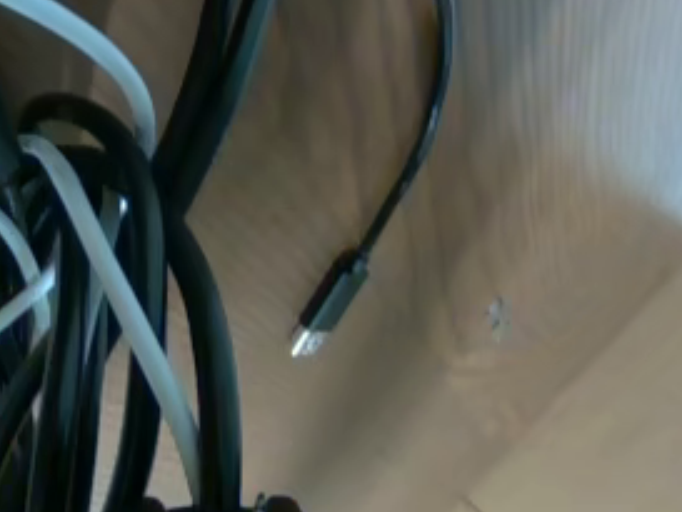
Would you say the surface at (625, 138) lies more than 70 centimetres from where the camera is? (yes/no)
no
